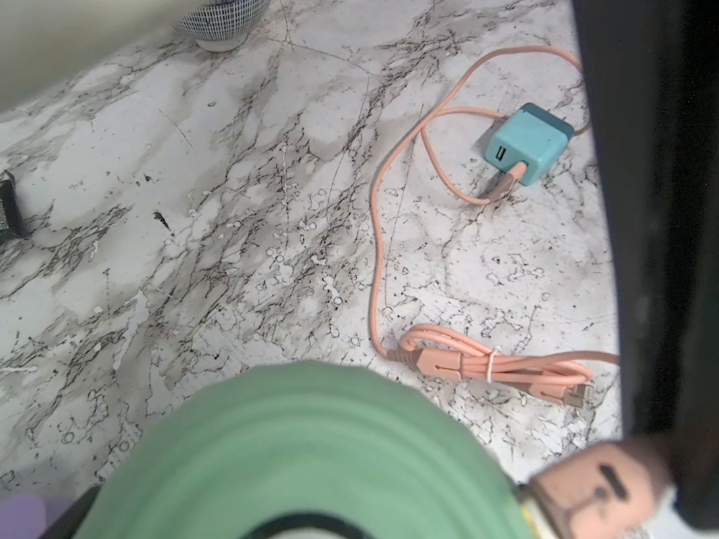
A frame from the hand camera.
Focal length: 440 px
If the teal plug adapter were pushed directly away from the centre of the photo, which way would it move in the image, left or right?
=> Right.
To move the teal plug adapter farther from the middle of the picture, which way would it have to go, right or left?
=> Right.
